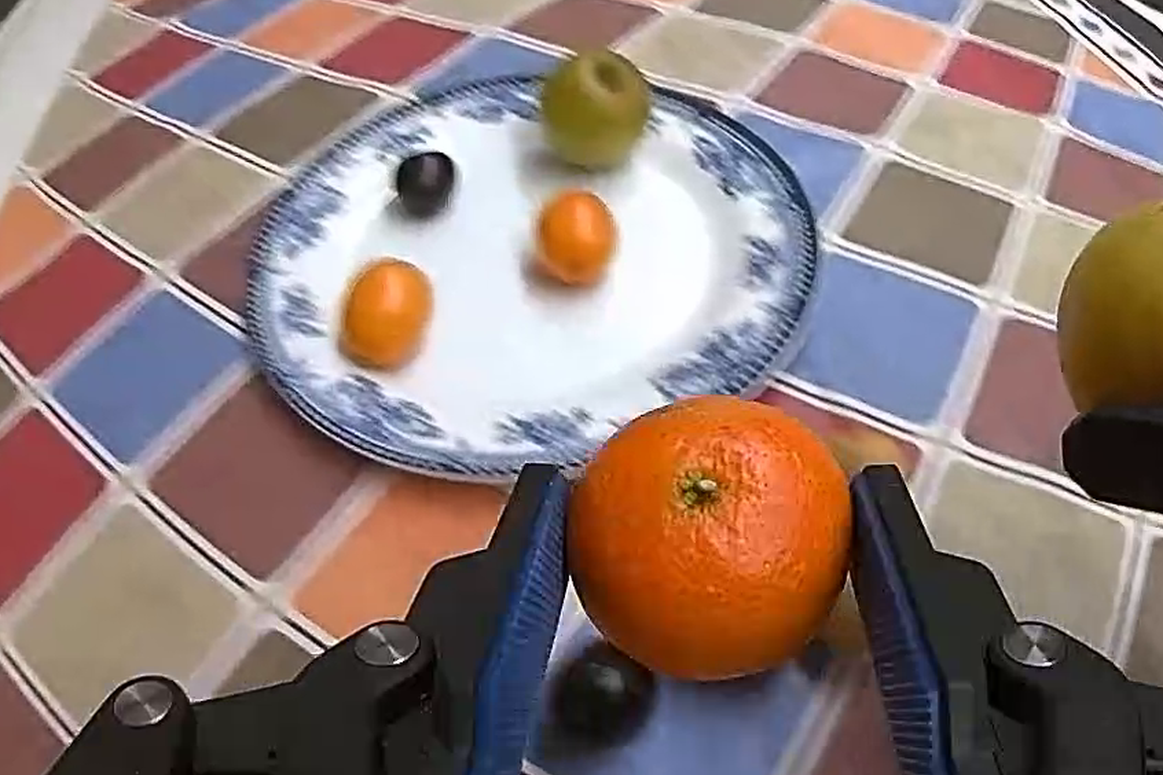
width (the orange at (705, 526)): 38 mm
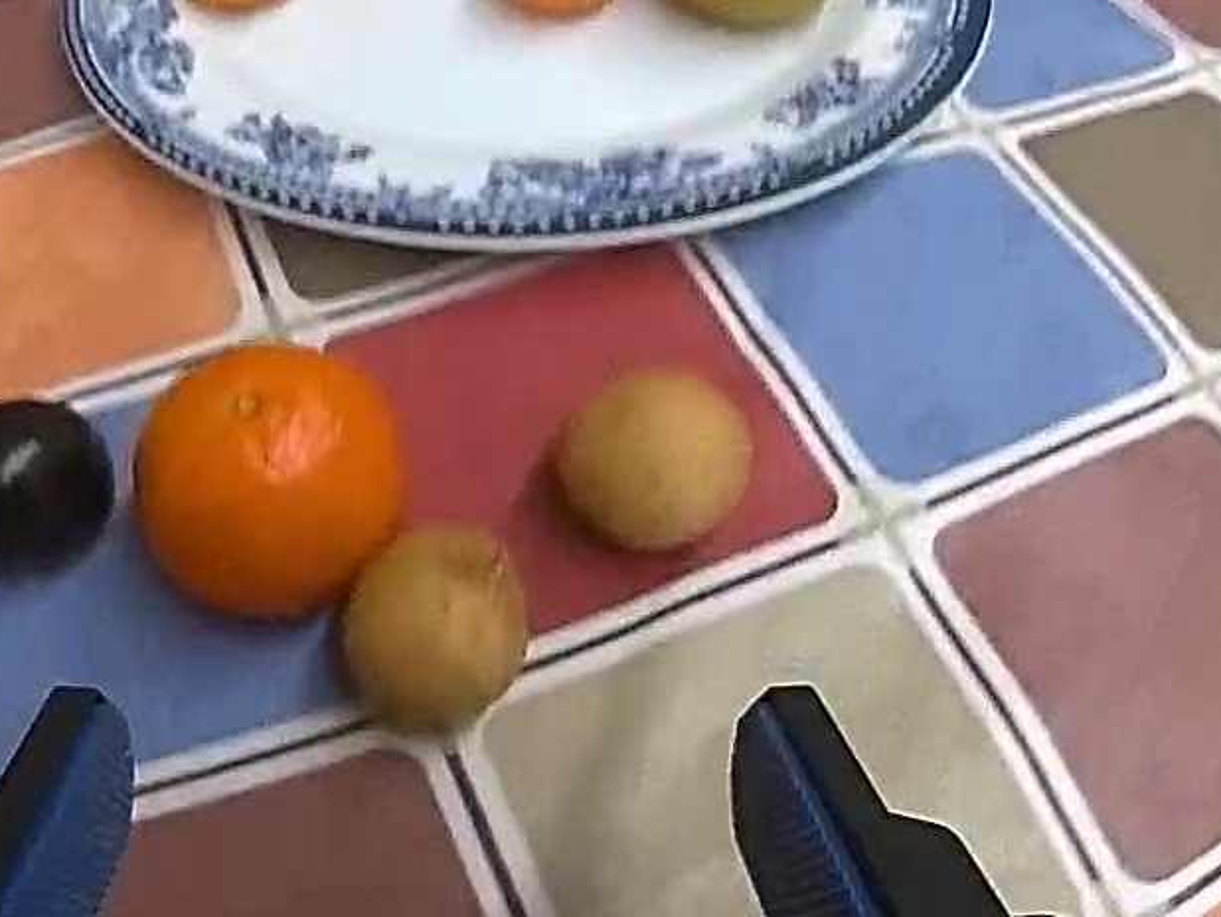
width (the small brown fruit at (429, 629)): 25 mm
